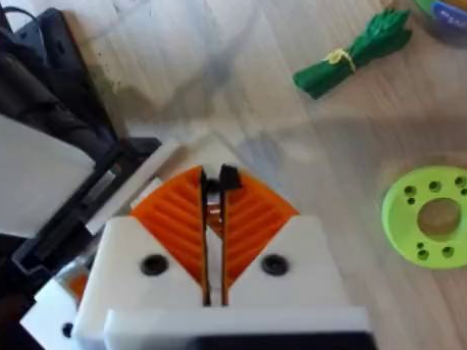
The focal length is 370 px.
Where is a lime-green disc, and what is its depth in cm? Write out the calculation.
Location: (442, 215)
Opposite edges: (442, 166), (442, 267)
Span in pixels = 267 − 166 = 101 px
Actual span ≈ 8.9 cm
Distance from the camera = focal length × actual span ÷ span in pixels = 370 × 8.9 ÷ 101 = 32.6 cm
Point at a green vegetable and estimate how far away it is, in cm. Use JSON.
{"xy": [355, 50], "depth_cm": 32.7}
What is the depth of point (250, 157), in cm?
38.5
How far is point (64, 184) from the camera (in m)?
0.208
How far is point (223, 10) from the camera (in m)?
0.380
